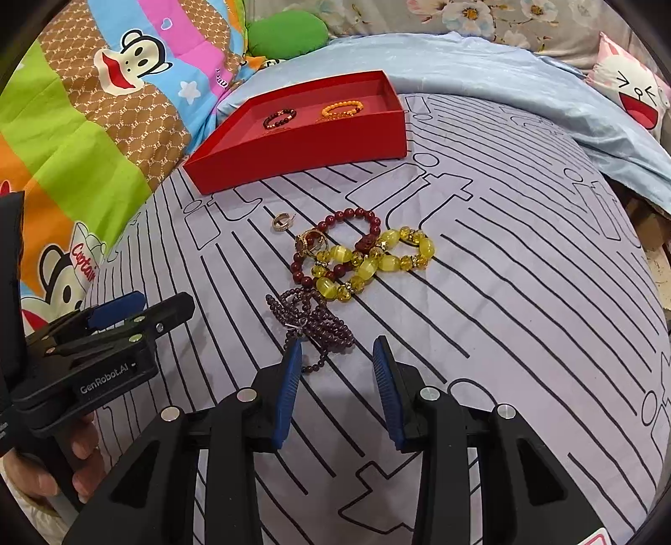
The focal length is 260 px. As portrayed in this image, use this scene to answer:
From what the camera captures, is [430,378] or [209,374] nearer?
[430,378]

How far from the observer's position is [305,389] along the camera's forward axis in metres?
0.134

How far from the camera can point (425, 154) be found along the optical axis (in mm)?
224

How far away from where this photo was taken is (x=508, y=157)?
0.667 feet

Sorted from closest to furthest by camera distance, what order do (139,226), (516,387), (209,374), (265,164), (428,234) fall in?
1. (516,387)
2. (209,374)
3. (428,234)
4. (265,164)
5. (139,226)

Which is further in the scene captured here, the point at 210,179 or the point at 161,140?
the point at 161,140

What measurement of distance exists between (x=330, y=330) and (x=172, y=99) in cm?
54.2

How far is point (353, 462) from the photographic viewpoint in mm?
107

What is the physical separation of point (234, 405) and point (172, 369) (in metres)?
0.126

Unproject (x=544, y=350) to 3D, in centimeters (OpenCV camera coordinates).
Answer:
(11.9, 3.9, 11.0)

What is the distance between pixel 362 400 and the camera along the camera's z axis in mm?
124

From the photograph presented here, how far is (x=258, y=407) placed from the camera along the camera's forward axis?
7.4cm

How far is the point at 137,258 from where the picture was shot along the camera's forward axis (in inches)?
9.67

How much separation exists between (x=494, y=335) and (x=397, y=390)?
0.265 ft

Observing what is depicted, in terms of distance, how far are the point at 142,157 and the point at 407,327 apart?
0.481 m

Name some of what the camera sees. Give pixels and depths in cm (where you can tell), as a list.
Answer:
- yellow bracelet [369, 261]
- purple beads [315, 323]: 14.6 cm

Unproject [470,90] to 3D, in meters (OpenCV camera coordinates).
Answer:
(0.220, -0.315, 0.297)

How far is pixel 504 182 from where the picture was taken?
0.184 meters
